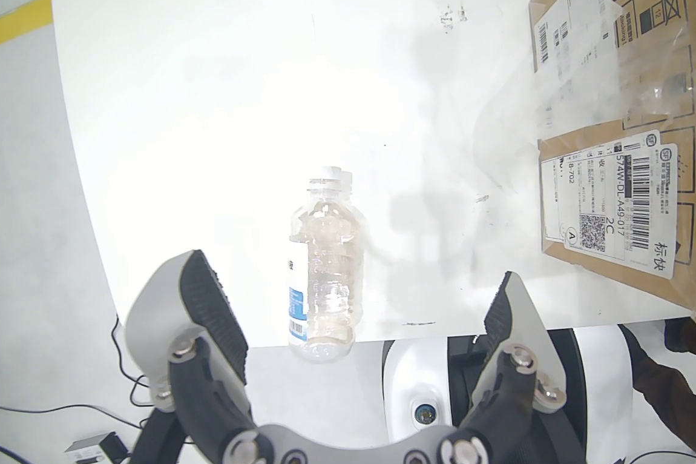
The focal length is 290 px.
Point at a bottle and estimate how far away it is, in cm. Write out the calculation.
Pixel: (324, 247)
Opposite edges: (324, 167), (324, 361)
Size in pixels = 361 − 167 = 194 px
Real size ≈ 18.8 cm
Depth = focal length × real size ÷ size in pixels = 290 × 18.8 ÷ 194 = 28.1 cm
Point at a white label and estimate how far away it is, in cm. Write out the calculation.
Pixel: (609, 198)
Opposite edges: (608, 260), (610, 143)
Size in pixels = √((610 − 608)² + (260 − 143)²) = 117 px
Real size ≈ 8.2 cm
Depth = focal length × real size ÷ size in pixels = 290 × 8.2 ÷ 117 = 20.3 cm
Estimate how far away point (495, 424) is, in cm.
6.9
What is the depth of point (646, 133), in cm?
15.8
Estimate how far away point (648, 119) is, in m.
0.155
